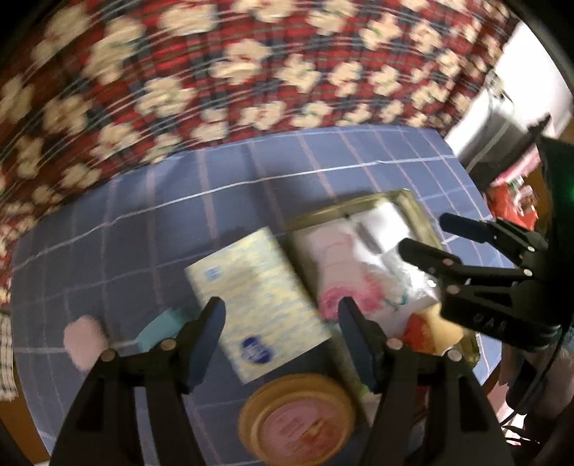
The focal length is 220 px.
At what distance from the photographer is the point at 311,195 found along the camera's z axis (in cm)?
31.4

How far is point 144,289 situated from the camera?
23.6cm

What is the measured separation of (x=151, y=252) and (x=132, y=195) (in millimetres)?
116

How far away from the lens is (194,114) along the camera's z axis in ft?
0.861

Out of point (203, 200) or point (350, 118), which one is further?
point (350, 118)

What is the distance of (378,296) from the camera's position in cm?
18.6

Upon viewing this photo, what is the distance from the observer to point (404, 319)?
0.790 feet

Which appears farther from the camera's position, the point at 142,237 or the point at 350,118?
the point at 350,118

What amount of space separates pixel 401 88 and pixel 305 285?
43.9cm

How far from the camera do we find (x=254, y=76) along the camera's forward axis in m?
0.240

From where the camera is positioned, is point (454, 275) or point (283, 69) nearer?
point (454, 275)

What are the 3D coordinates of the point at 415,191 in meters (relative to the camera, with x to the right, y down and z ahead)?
(0.249, -0.098, 0.342)

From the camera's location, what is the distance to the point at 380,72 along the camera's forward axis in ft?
0.907

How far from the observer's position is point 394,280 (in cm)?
23.2

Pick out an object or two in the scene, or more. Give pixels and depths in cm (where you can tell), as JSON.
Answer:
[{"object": "pink label", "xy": [297, 419], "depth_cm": 15.3}, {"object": "yellow tissue pack", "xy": [257, 301], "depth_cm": 19.3}, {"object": "pink puff", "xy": [84, 341]}, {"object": "tray", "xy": [412, 210], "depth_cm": 27.9}]

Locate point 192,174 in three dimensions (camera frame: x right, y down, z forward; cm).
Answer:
(-13.8, -11.1, 31.1)

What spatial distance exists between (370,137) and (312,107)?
140mm

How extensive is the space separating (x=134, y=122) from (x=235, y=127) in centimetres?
17.0
